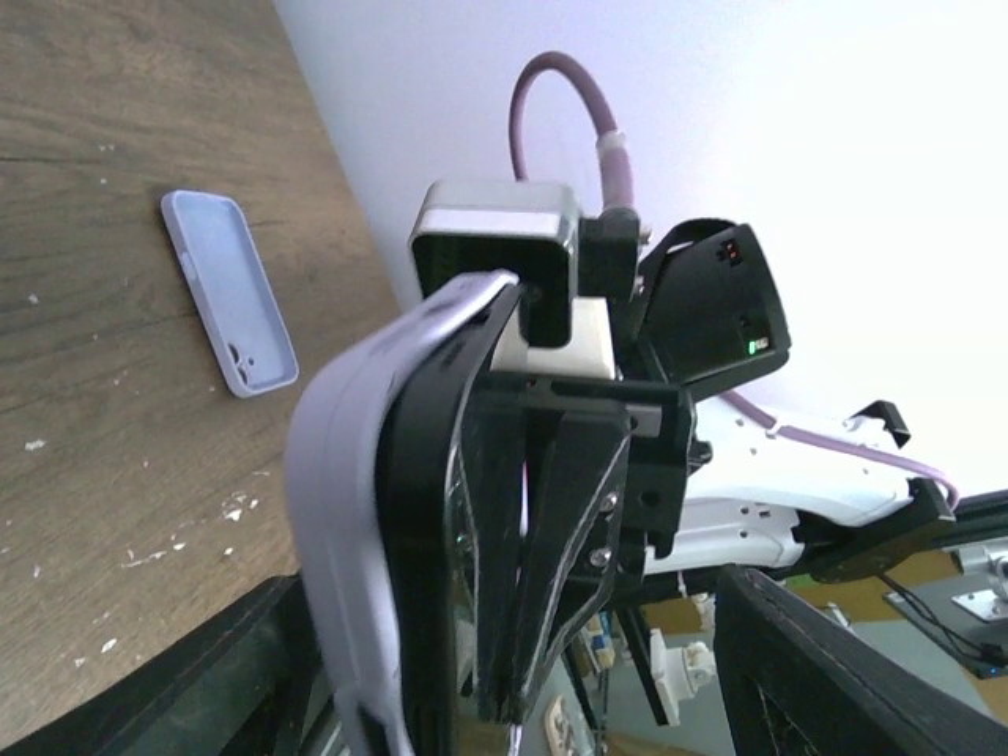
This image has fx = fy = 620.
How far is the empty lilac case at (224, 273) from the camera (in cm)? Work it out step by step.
True span ≈ 15.4 cm
Edges: (193, 190), (268, 391)
Span in the image = √((268 - 193)² + (391 - 190)²) = 215 px
Depth = focal length × true span / span in the image = 620 × 15.4 / 215 = 44.4 cm
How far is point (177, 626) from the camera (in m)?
0.34
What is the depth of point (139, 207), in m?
0.40
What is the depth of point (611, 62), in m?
0.67
